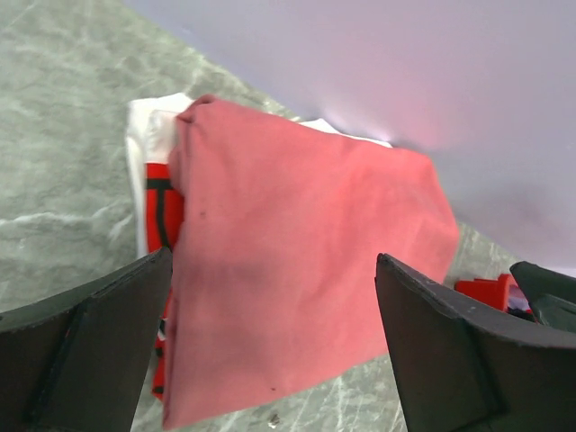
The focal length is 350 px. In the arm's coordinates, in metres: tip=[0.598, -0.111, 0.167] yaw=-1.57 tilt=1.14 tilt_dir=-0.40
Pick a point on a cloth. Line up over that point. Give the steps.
Cloth: at (294, 207)
Spot straight below the gripper: (187, 258)
Error right in the image ≈ 0.080 m
Error up in the image ≈ 0.039 m
Image right, in the arm's axes = (cos(yaw), sin(yaw)) = (cos(-1.57), sin(-1.57)) = (0.001, -1.000)
Image up, in the arm's axes = (-sin(yaw), cos(yaw)) = (1.000, 0.001)
Move = error right × image right + error up × image up = 0.080 × (0.001, -1.000) + 0.039 × (1.000, 0.001) = (0.039, -0.080) m
New position = tip + move = (0.598, -0.111) + (0.039, -0.080) = (0.637, -0.191) m
Distance to move = √(0.039² + (-0.080)²) = 0.089 m
Already lined up (within 0.02 m)? 0.089 ≥ 0.02, so no
